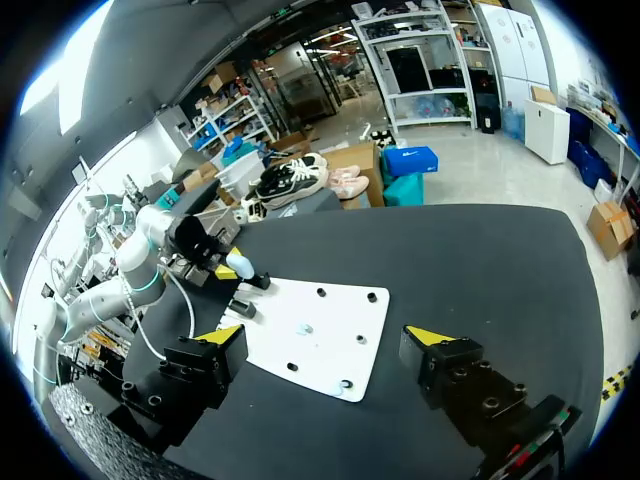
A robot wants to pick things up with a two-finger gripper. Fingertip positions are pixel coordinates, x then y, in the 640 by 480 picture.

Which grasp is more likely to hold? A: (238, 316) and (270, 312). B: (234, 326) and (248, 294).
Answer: B

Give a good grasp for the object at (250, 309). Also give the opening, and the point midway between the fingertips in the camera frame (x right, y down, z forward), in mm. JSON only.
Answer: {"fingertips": [[243, 324], [249, 300]], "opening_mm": 49, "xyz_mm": [-140, 109, 348]}

